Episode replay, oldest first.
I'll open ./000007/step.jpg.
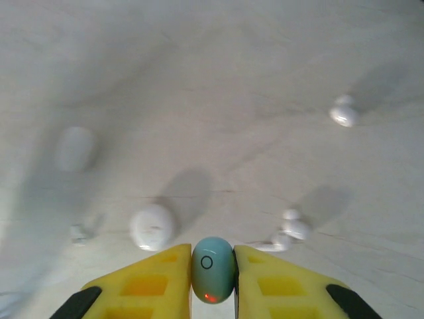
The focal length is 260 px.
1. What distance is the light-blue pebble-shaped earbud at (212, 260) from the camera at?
3.3 in
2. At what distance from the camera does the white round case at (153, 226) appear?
10.8 in
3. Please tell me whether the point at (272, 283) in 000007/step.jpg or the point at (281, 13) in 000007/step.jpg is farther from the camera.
the point at (281, 13) in 000007/step.jpg
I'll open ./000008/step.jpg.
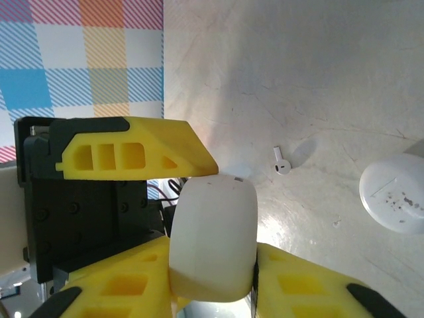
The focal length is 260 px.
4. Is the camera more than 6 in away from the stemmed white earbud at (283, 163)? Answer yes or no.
yes
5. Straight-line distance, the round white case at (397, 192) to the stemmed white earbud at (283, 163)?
4.7 in
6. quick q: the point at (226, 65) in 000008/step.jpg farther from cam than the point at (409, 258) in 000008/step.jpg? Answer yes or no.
yes
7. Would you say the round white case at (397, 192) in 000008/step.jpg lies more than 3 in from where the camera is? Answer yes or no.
yes
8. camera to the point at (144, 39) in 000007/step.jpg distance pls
12.9 in
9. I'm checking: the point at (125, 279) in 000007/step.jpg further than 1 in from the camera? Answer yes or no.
yes
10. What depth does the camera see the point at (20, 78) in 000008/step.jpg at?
21.7 in
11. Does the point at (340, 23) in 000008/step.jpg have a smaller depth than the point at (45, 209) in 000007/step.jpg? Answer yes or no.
yes
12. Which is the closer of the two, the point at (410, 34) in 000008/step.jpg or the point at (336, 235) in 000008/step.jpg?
the point at (410, 34) in 000008/step.jpg
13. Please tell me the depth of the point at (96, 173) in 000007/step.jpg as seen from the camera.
13.4 in
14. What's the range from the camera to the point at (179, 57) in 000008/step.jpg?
19.7 in
